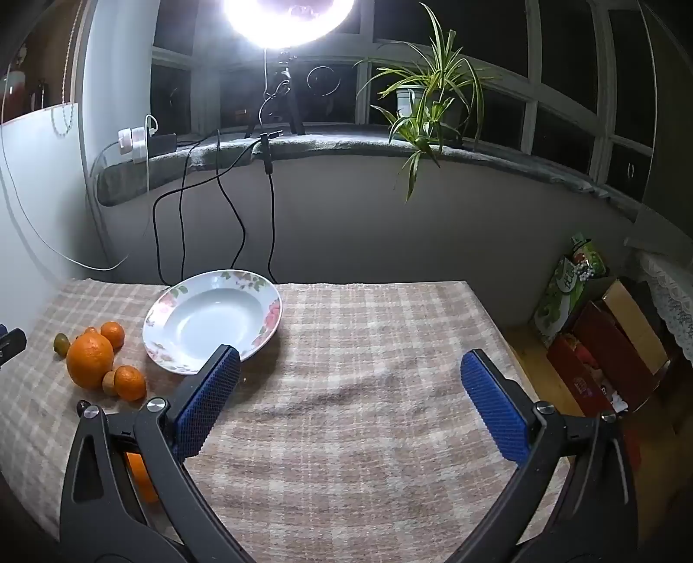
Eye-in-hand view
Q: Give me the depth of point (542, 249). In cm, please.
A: 53 cm
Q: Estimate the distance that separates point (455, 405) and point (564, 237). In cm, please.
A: 57 cm
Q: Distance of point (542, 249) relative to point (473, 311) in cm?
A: 38 cm
